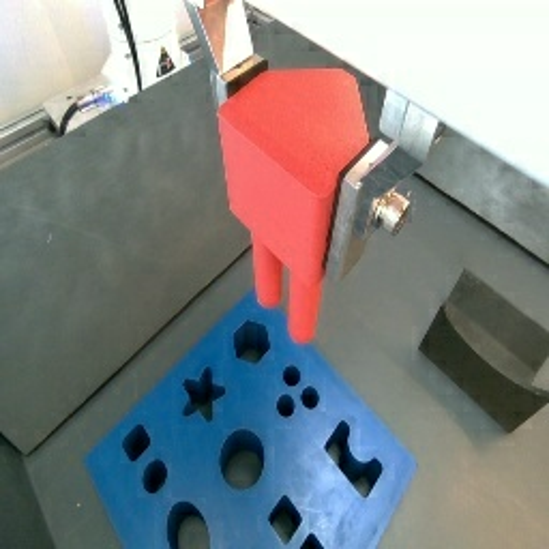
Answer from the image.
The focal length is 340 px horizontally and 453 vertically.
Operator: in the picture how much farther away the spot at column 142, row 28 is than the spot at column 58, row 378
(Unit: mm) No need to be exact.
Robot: Approx. 189mm.
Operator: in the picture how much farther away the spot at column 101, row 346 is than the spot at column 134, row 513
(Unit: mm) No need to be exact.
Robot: Approx. 98mm.
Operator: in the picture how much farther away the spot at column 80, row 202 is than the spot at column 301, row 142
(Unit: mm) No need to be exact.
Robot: Approx. 252mm.
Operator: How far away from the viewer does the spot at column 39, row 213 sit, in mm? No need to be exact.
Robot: Approx. 350mm.
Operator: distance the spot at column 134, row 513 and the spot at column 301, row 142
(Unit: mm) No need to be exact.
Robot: Approx. 294mm.
